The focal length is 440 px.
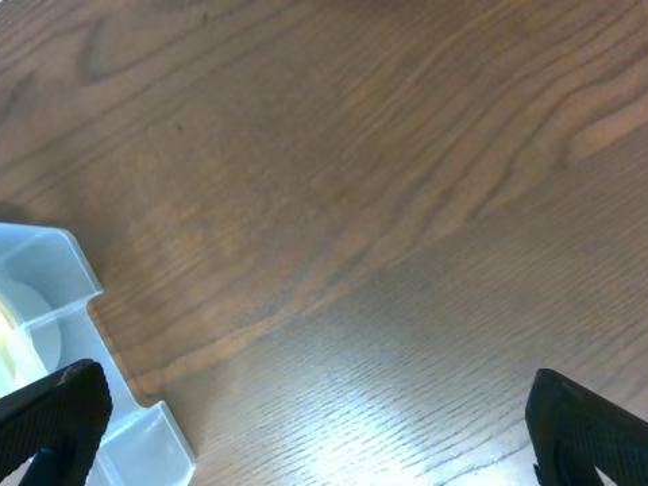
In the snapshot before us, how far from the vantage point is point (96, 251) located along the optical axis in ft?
1.163

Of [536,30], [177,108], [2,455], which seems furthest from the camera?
[177,108]

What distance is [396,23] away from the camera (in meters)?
0.314

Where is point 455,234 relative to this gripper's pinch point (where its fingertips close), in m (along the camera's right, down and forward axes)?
(0.098, -0.041, 0.225)

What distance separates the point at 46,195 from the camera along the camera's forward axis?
35.6 cm

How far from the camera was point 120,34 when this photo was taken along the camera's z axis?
339 mm

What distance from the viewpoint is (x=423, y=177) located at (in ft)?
1.049

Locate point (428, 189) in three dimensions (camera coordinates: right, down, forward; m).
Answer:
(0.076, -0.039, 0.320)

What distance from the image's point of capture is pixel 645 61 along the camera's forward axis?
0.297m

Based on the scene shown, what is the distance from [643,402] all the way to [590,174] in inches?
6.51

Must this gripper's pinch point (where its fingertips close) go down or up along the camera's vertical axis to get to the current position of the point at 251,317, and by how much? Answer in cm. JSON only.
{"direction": "down", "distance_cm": 2.4}

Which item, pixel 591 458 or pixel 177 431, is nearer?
pixel 591 458

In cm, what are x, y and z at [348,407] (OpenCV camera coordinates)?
(1.9, 12.7, 33.9)

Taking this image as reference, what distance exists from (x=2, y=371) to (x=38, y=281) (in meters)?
0.147

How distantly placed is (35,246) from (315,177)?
0.240 metres

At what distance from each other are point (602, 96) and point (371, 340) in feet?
0.770

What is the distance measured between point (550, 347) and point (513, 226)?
3.60 inches

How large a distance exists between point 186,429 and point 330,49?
321 mm

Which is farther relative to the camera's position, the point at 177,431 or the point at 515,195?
the point at 177,431

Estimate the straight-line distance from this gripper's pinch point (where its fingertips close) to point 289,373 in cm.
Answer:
25.8

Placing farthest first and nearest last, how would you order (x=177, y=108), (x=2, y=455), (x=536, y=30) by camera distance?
1. (x=177, y=108)
2. (x=536, y=30)
3. (x=2, y=455)

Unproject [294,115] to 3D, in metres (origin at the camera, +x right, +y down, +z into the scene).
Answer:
(-0.022, -0.096, 0.327)

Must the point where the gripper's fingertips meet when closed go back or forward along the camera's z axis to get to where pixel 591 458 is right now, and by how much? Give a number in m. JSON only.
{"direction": "back", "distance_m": 0.020}

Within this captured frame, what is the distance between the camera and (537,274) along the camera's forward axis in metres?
0.315

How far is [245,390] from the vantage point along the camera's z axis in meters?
0.348

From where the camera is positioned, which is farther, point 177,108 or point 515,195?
point 177,108

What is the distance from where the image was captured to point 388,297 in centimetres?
32.9
